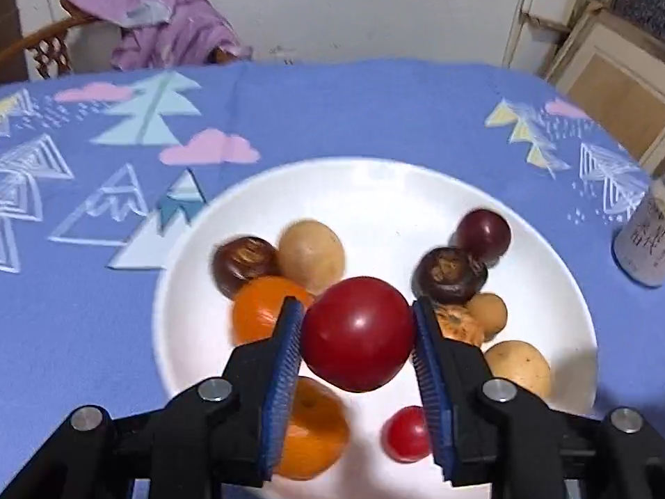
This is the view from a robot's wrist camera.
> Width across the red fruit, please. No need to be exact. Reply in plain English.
The real-world width of the red fruit is close to 0.03 m.
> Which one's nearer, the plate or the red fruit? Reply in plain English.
Between the red fruit and the plate, the nearer to the camera turns out to be the red fruit.
